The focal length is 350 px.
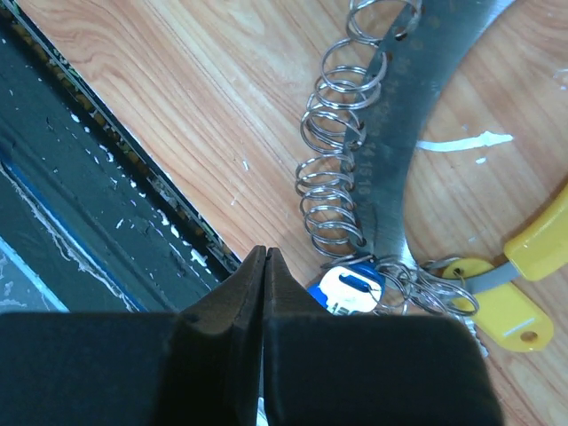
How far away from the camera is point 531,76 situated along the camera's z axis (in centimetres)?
11.1

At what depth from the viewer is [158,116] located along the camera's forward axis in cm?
16.1

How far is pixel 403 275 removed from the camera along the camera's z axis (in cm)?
14.5

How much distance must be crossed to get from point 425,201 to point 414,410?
0.387 feet

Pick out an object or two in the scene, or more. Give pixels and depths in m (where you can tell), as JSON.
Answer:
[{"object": "black rail", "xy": [72, 177], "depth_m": 0.194}, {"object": "keyring", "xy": [404, 151]}, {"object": "blue-headed key", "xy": [343, 287], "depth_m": 0.149}]

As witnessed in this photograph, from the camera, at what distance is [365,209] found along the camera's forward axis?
5.60 inches

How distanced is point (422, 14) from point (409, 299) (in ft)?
0.360

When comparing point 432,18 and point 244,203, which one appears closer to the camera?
point 432,18

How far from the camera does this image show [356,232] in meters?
0.147

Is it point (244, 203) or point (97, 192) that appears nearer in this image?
point (244, 203)

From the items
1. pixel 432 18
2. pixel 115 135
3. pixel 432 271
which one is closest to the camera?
pixel 432 18

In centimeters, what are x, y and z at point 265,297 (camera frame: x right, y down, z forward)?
(-0.4, 2.3, 9.1)

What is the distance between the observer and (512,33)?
108 millimetres

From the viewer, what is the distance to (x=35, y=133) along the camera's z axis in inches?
7.52

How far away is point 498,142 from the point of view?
0.120 m

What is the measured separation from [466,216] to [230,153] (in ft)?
0.331

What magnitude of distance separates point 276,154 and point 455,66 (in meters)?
0.074

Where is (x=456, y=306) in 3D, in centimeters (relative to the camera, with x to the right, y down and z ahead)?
(7.3, 4.0, 14.3)
